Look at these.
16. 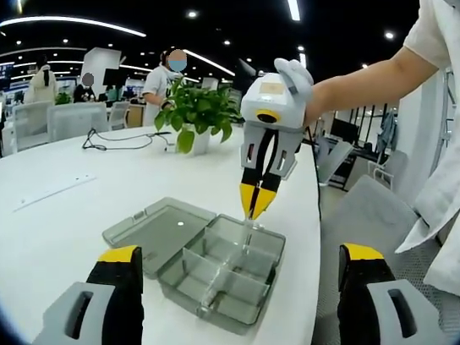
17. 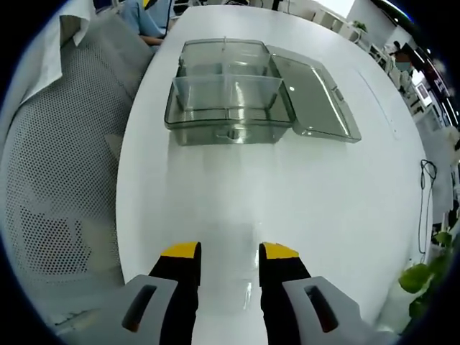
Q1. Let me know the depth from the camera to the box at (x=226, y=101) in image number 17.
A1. The camera is 6.4 in from the box at (x=226, y=101) in image number 17.

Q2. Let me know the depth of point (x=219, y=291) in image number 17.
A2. It's 4.8 in away.

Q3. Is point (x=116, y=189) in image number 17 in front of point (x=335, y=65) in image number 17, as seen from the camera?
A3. Yes

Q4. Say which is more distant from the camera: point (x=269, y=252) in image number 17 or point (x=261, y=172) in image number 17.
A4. Probably point (x=261, y=172) in image number 17.

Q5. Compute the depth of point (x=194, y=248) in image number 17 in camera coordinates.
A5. Around 3.7 in.

